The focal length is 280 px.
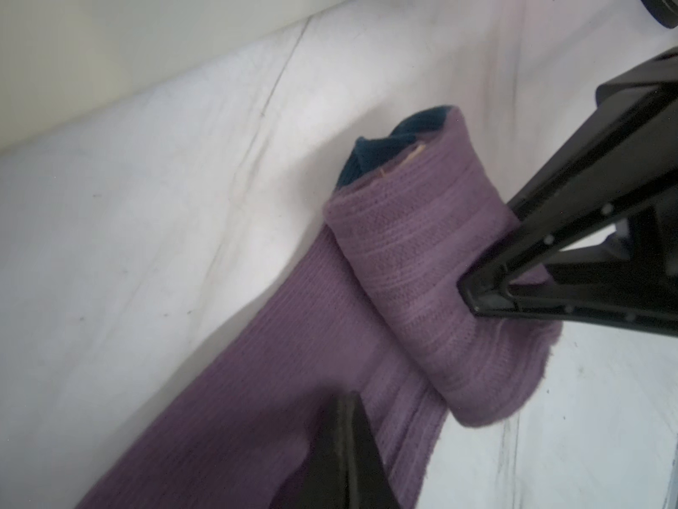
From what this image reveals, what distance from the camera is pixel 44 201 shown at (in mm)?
82

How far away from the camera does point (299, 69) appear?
119mm

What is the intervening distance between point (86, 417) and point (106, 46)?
9.1 cm

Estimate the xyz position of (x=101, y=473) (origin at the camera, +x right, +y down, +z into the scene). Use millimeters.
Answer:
(-62, 54, 77)

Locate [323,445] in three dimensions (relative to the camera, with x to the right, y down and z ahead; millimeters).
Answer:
(-4, 44, 71)

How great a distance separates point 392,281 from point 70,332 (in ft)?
0.299

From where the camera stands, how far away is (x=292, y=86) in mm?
116

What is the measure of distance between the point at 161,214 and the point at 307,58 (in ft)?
0.279

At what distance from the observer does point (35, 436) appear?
74 millimetres

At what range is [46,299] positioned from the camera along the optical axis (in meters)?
0.079

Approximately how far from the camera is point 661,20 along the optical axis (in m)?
0.294

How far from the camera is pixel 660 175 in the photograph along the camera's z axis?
67 mm

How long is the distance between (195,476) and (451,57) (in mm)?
206

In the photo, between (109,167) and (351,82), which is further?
(351,82)

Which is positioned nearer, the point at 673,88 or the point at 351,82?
the point at 673,88

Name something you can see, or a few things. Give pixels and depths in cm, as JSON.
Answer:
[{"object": "roll", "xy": [422, 283], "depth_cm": 9.1}, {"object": "socks", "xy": [251, 418], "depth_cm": 8.7}]

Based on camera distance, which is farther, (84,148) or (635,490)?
(635,490)

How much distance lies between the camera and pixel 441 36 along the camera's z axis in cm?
15.7
